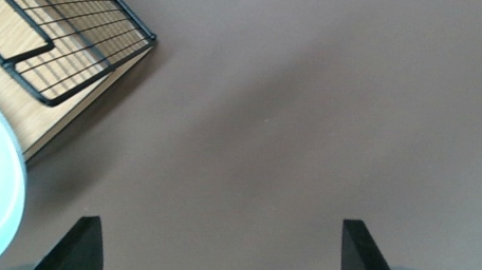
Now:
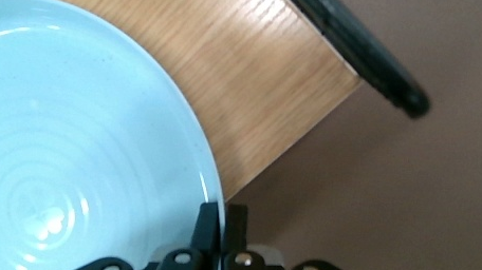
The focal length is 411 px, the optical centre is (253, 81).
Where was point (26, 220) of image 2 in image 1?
out of view
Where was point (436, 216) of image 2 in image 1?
[219, 146]
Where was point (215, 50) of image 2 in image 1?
hidden
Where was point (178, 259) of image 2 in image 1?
on the gripper
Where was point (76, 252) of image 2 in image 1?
out of view
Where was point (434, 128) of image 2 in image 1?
[217, 88]
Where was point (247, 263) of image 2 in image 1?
on the gripper
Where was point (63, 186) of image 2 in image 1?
out of view
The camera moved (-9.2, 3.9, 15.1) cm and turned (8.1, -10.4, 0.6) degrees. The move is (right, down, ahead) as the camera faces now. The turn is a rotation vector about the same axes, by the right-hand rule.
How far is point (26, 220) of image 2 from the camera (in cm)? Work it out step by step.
Match in image 1: out of view, so can't triangulate
Estimated depth ~ 18.6 cm
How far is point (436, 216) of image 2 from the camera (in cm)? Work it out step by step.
Match in image 1: (219, 146)
Lens distortion: small
With the camera's turn undone = (219, 146) rotated by (-8.1, 10.4, -0.6) degrees = (295, 208)
Disparity in x = 295 - 436 = -141 px
Pixels from centre = 295 - 253 = 42 px
Depth = (focal length * move right - pixels from centre * move ahead) / disparity = (411 * (-9.2) - 42 * 15.1) / (-141) = (-3781.2 - 634.2) / (-141) = -4415.4 / (-141) = 31.3 cm
